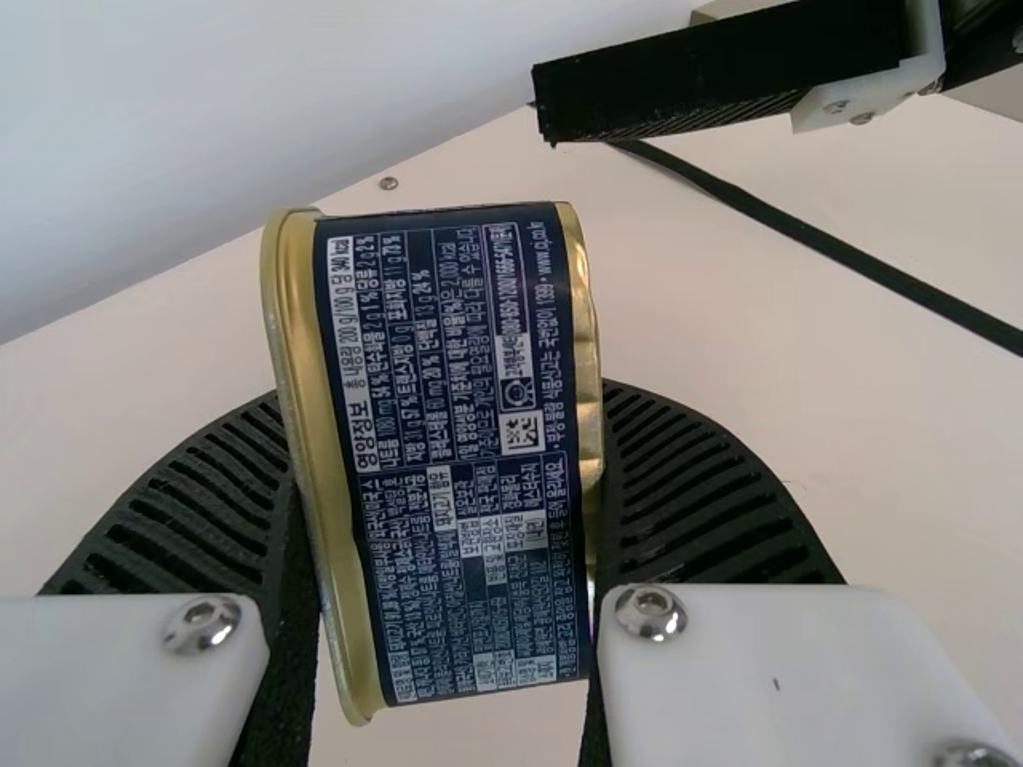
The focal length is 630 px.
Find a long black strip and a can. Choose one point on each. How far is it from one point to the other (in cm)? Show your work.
Long black strip: pixel (975, 320), depth ≈ 38.3 cm
Can: pixel (432, 334), depth ≈ 9.1 cm
Gap in the image plane ≈ 30.1 cm
Depth gap = 38.3 - 9.1 = 29.2 cm
Straight-line distance = sqrt(gap in the image plane^2 + depth gap^2) = sqrt(30.1^2 + 29.2^2) = 41.9 cm
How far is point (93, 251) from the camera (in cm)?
40.6
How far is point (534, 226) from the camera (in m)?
0.092
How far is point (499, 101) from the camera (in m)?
0.582
